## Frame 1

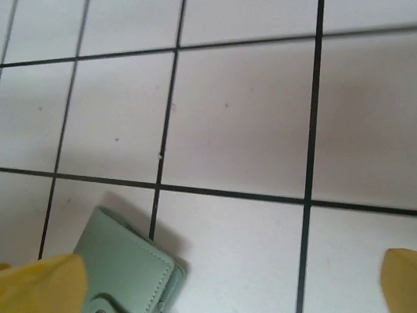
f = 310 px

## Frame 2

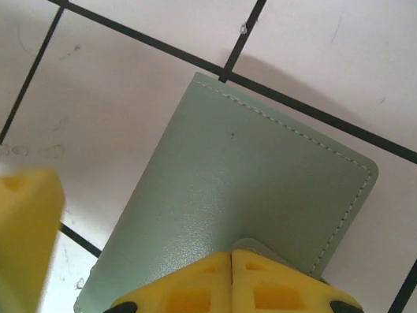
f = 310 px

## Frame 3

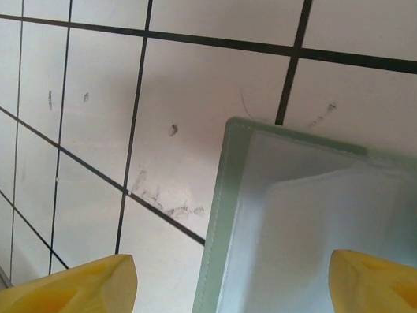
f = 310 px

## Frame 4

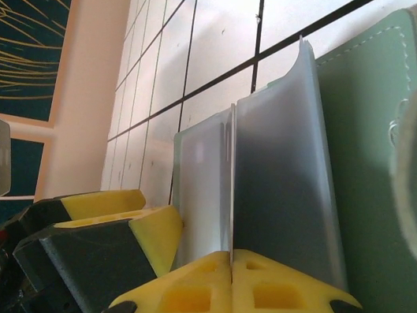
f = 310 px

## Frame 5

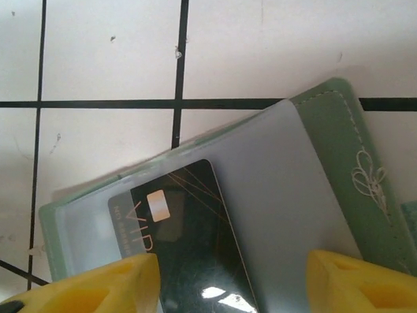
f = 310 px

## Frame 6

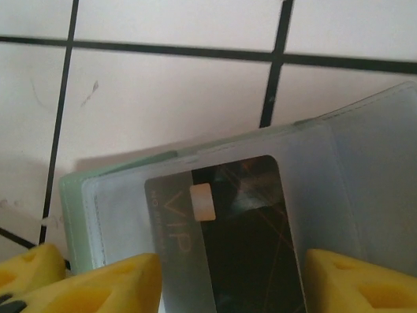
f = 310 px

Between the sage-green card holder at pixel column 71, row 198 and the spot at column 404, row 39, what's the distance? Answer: about 138 millimetres
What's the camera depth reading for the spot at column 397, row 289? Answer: about 67 millimetres
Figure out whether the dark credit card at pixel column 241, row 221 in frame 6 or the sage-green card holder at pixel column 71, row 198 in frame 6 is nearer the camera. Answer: the dark credit card
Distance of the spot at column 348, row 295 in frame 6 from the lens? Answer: about 63 millimetres
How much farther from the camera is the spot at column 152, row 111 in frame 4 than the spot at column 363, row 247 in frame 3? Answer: 210 millimetres
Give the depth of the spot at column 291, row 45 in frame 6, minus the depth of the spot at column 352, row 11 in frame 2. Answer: -22 millimetres
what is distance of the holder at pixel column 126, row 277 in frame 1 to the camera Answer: about 193 millimetres
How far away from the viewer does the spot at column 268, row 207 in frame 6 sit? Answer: about 95 millimetres
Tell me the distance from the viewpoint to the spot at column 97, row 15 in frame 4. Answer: about 670 millimetres
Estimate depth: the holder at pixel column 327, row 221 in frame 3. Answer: about 119 millimetres
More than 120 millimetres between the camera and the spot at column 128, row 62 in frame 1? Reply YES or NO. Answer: YES
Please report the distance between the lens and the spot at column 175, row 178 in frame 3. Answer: about 175 millimetres
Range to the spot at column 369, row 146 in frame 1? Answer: about 163 millimetres
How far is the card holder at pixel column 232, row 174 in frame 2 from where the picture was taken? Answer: about 105 millimetres
